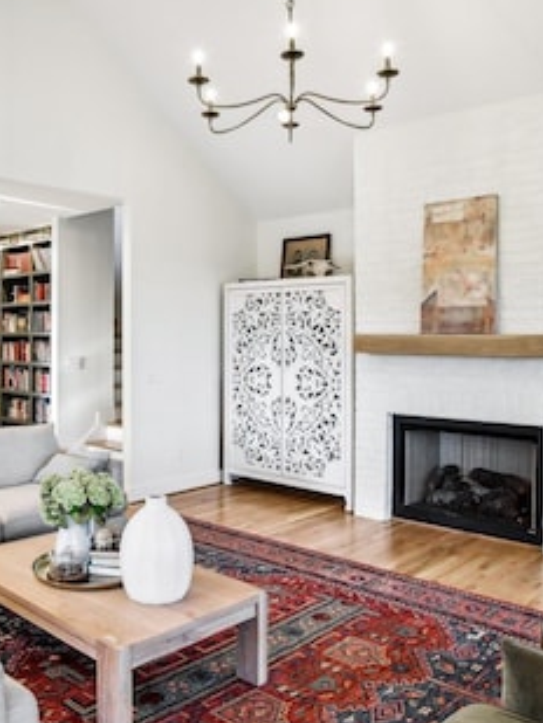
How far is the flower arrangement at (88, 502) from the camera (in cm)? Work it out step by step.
Opposite edges: (39, 498), (126, 499)
True size ≈ 34.2 cm
Size in pixels = √((126 − 39)² + (499 − 498)²) = 87 px
Focal length ≈ 700 px
Distance = focal length × true size ÷ size in pixels = 700 × 34.2 ÷ 87 = 275.2 cm
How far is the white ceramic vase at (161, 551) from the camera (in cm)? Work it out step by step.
Opposite edges: (156, 496), (156, 605)
True size ≈ 39.5 cm
Size in pixels = 605 − 496 = 109 px
Distance = focal length × true size ÷ size in pixels = 700 × 39.5 ÷ 109 = 253.7 cm
